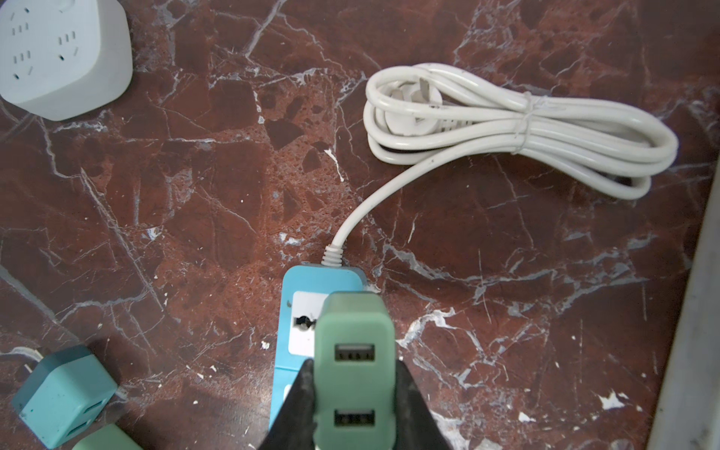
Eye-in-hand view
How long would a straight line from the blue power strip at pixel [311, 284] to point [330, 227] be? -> 4.7 centimetres
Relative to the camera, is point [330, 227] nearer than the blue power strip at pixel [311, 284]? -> No
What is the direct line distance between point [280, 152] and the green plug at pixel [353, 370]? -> 16.1 centimetres
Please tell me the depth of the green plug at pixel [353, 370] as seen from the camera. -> 7.8 centimetres
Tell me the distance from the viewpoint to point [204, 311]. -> 19.1 centimetres
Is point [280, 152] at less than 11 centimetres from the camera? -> No
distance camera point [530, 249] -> 16.6 centimetres
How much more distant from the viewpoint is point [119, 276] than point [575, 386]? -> 4.9 centimetres
